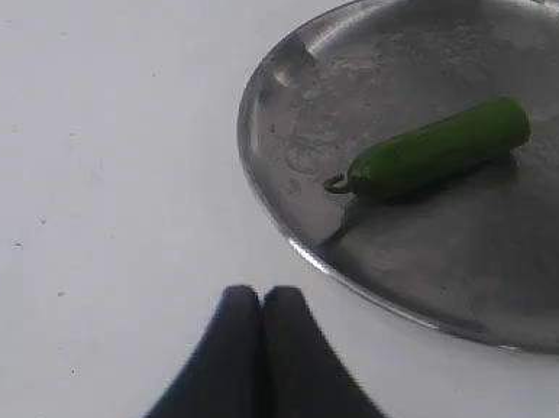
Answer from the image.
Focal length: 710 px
[request] Is the point at (526, 94) farther from the camera than the point at (299, 384)? Answer in JSON.
[reply] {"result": true}
[request] Which is closest to the camera between the point at (152, 158) and the point at (125, 39)? Answer in JSON.
[reply] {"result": "point at (152, 158)"}
[request] What distance is the point at (436, 33) from the camera at? (in millimetres) Answer in JSON.
[reply] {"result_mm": 398}
[request] Tell me the distance from the viewpoint to the point at (97, 323). (in millimetres) Answer in JSON.
[reply] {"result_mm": 273}
[request] i need the depth for the point at (287, 415)
(in millimetres) Answer in JSON.
[reply] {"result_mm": 82}
[request] Any idea how far the point at (287, 415) is from the point at (436, 33)? (in millimetres) Answer in JSON.
[reply] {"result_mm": 350}
